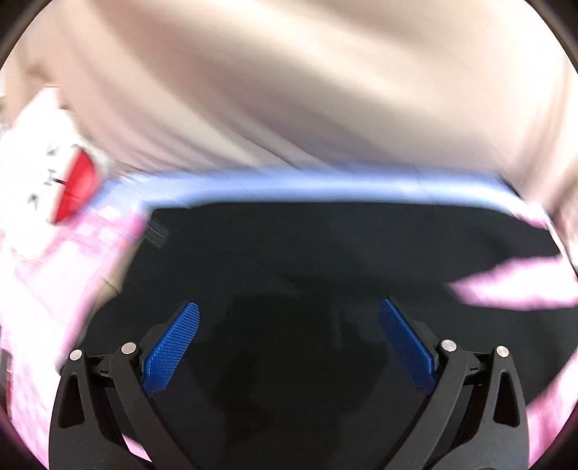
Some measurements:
The image puts the spot at pixel x=182, y=87 at a depth of 243 mm.
From the lens, the spot at pixel x=214, y=269 is about 218 mm away.
The spot at pixel x=252, y=62 lies at roughly 197 mm from the camera.
Weighing the spot at pixel x=251, y=156 against the spot at pixel x=165, y=79 for camera distance, the nearer is the spot at pixel x=165, y=79.
The estimated depth of the spot at pixel x=344, y=62 from the camera is 183 mm.
The camera is separated from the spot at pixel x=410, y=396 by 126 mm.
